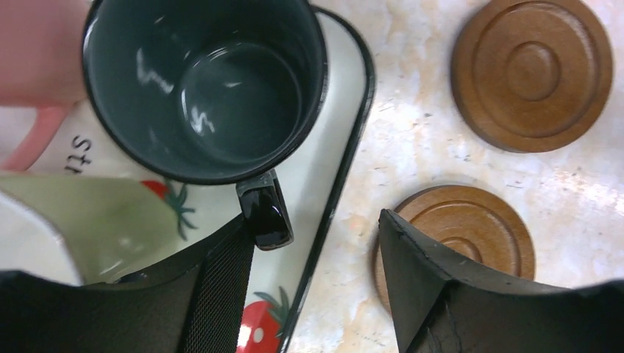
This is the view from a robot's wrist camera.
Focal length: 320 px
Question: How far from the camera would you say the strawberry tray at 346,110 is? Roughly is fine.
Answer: 21 cm.

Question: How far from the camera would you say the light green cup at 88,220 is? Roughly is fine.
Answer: 11 cm.

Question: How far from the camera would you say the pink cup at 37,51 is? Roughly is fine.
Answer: 15 cm.

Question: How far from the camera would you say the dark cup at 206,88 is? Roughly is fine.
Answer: 15 cm.

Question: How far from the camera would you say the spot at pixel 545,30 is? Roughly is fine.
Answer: 21 cm.

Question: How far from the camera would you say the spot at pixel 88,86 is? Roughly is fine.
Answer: 11 cm.

